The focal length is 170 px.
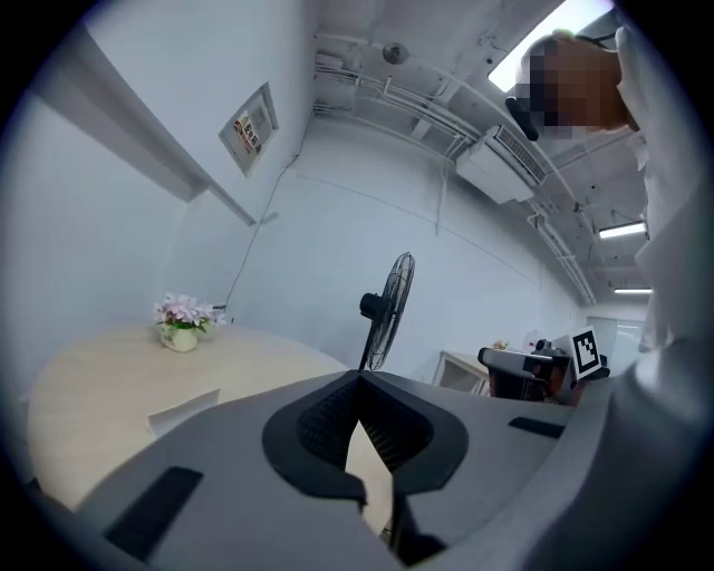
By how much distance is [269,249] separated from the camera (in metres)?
1.513

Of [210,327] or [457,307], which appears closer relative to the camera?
[210,327]

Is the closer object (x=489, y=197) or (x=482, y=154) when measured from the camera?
(x=482, y=154)

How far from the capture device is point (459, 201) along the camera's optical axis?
187.0 centimetres

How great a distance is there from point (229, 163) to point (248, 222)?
2.095 feet

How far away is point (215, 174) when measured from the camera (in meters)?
0.691

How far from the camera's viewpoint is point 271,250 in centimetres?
151.7

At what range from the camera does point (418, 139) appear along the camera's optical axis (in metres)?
1.684

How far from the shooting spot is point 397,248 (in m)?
1.727

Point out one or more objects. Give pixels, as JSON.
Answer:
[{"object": "case", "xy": [184, 409]}]

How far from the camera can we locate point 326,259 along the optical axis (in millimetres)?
1613

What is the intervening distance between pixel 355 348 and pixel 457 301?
1320 mm

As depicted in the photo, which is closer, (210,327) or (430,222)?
(210,327)

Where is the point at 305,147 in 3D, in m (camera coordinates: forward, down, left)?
(1.556, -1.575, 0.582)

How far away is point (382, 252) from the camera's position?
170.1cm

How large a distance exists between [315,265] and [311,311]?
1.455ft

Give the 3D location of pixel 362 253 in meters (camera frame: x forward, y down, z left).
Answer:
(1.669, -0.325, -0.056)

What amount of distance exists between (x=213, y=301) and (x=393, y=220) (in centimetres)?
185.8
